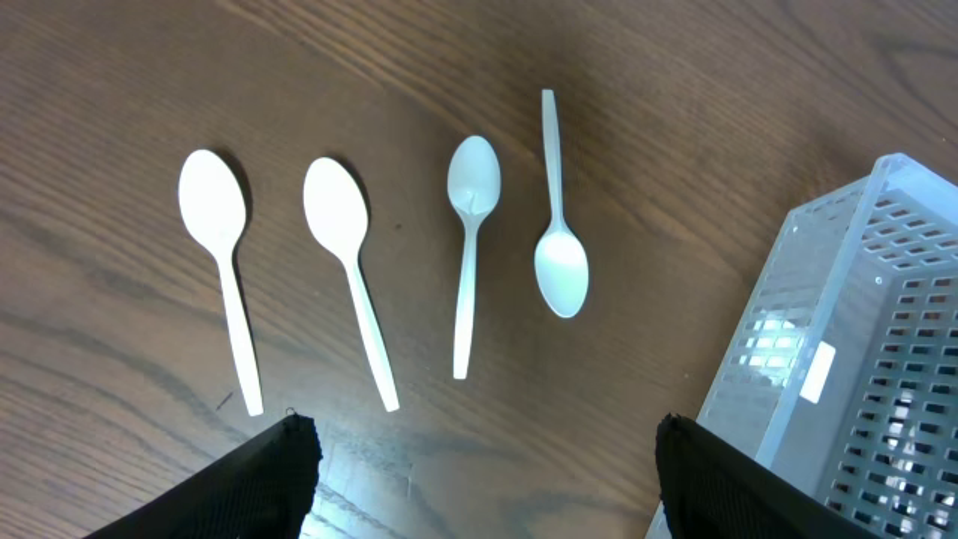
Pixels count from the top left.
Which sits nearest the claw tips: the white spoon located at (x=473, y=166) or the white container located at (x=833, y=397)? Format: JSON
Answer:
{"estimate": "white spoon"}
